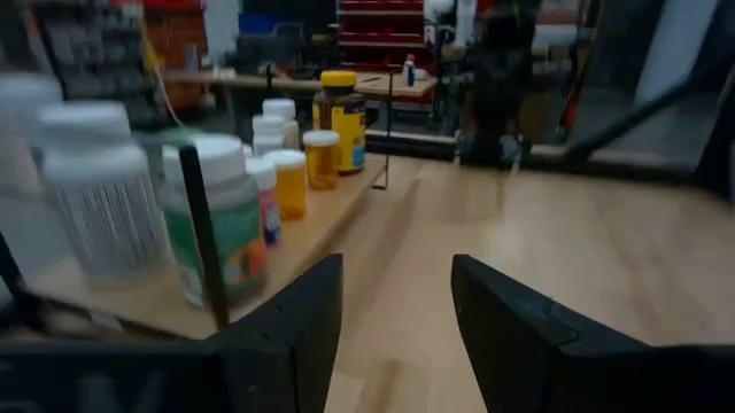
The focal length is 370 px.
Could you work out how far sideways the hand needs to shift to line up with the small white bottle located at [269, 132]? 5.3 in to the left.
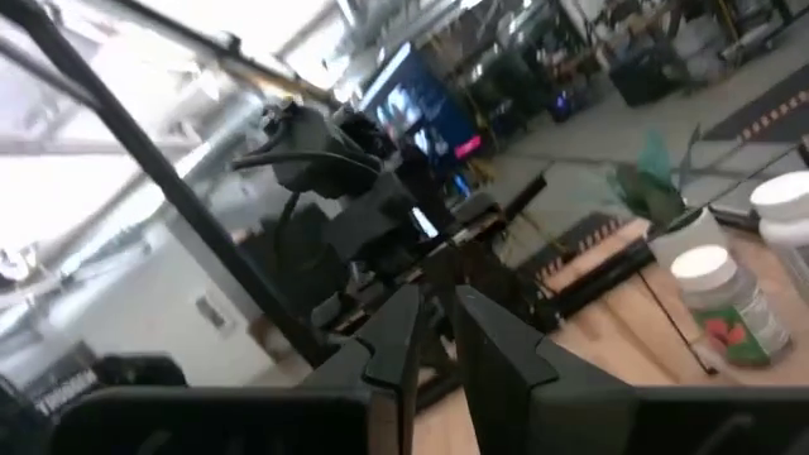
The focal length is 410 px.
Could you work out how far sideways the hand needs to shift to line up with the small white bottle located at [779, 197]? 13.1 in to the right.
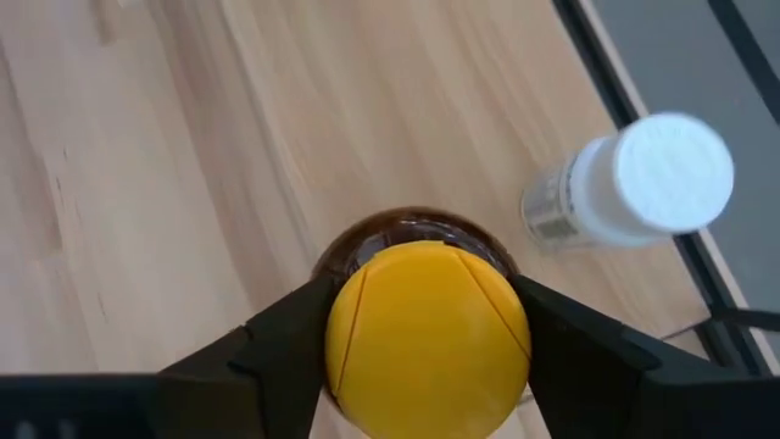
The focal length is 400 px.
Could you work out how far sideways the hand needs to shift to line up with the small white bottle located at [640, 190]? 3.1 in to the right.
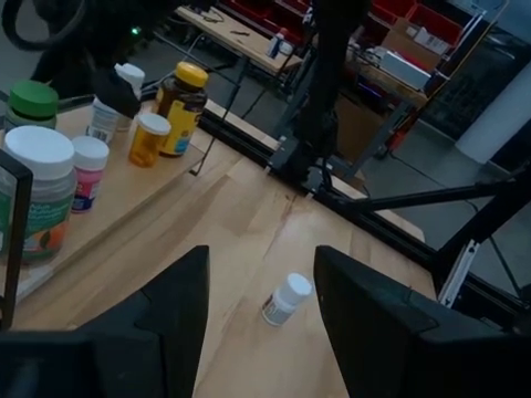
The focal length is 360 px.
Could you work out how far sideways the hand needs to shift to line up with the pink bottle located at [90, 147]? 6.2 in to the left.
